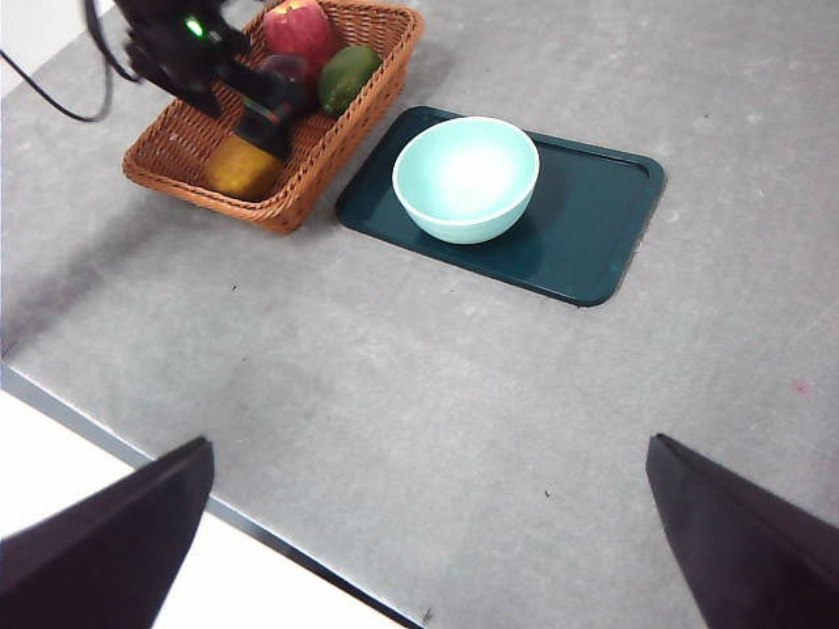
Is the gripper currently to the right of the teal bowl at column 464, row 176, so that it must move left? No
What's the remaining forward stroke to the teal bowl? Approximately 43.5cm
